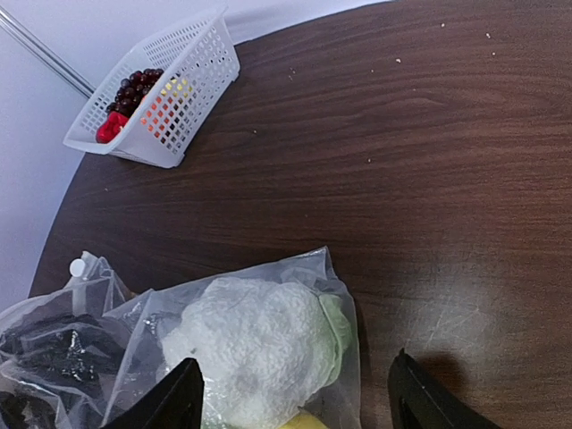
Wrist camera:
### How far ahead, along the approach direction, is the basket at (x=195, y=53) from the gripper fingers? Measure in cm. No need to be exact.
31 cm

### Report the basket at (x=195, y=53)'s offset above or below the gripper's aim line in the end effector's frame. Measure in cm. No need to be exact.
14 cm up

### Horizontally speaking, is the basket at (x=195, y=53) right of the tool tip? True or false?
false

